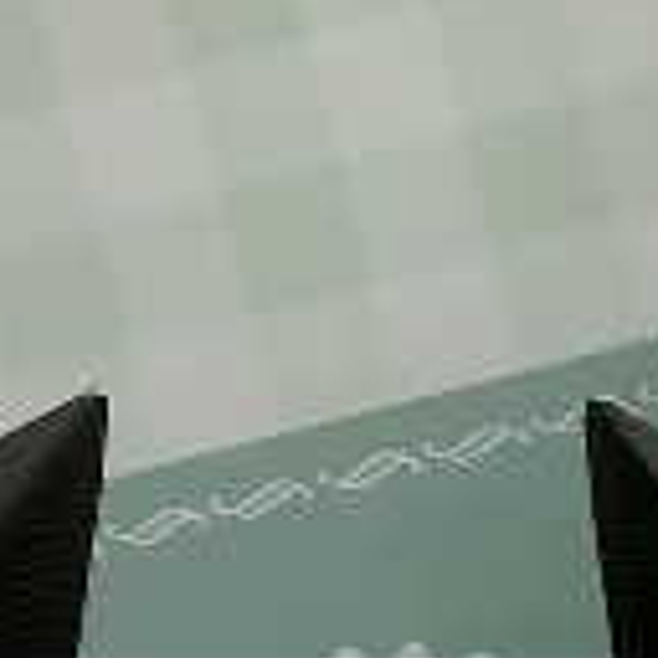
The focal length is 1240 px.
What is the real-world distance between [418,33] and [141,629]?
20.8 cm

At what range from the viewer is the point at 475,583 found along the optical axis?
15.56 inches

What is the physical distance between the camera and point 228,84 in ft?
1.24

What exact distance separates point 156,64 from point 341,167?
0.215ft

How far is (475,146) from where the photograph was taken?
1.243ft

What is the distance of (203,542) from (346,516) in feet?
0.15

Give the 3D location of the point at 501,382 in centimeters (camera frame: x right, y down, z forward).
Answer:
(5.4, 1.7, 38.8)

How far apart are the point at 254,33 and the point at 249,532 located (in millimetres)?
157

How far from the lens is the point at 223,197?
38.4 cm

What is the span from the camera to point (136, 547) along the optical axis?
399 mm

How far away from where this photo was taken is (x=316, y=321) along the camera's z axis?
0.39 m

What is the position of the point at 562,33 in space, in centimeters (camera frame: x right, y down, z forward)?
(7.2, -9.1, 37.4)

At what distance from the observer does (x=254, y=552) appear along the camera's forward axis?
15.65 inches

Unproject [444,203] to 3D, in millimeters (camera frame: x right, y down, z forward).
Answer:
(36, -39, 382)

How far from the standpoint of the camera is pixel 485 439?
39.0cm

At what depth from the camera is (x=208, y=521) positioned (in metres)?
0.40

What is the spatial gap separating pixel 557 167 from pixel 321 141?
0.242 ft

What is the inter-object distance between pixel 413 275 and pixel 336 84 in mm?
64
